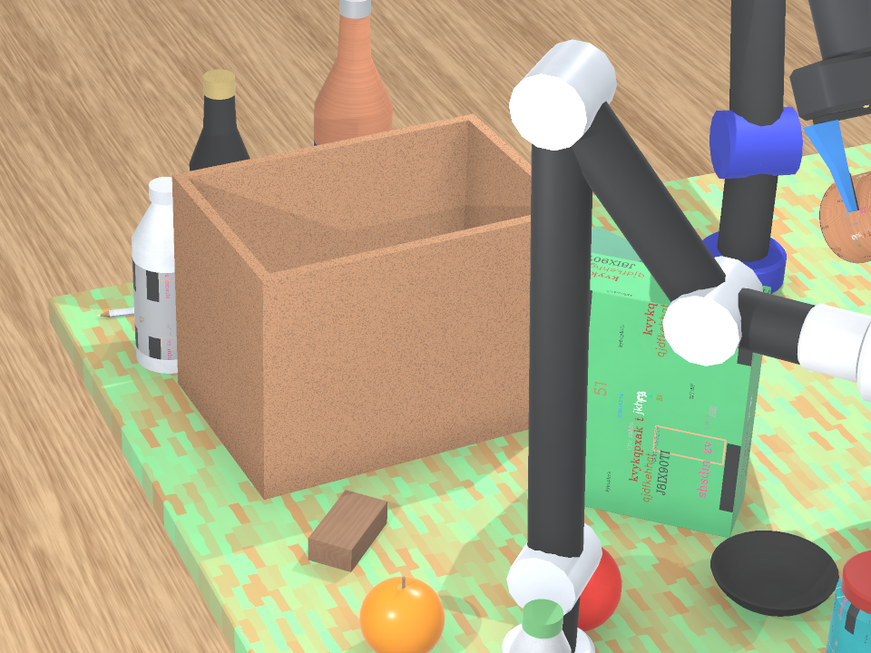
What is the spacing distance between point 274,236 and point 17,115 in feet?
8.539

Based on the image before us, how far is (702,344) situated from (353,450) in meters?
0.506

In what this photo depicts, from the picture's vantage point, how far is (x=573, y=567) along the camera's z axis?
1749mm

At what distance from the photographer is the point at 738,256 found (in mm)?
2329

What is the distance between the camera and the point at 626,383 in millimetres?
1954

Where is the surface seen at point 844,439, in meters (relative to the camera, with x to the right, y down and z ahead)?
(0.373, 0.103, 2.134)

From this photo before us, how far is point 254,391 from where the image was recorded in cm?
198.6

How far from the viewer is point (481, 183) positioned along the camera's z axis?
217.2 cm

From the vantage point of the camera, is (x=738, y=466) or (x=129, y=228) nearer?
(x=738, y=466)

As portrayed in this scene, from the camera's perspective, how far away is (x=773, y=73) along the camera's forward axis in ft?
7.373

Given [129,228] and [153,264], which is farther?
[129,228]

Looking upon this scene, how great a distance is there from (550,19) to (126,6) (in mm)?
919

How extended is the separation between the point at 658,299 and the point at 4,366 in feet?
7.025

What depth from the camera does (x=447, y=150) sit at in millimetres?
2172

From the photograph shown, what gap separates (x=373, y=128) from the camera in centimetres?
223.7

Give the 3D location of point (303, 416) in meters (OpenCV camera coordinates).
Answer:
(-0.113, 0.077, 1.999)

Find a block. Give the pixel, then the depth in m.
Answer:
(347, 531), 1.954 m

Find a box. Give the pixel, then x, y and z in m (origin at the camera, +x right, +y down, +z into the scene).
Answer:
[661,411], at (0.189, 0.071, 1.957)

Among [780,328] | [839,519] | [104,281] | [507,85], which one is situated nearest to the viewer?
[780,328]
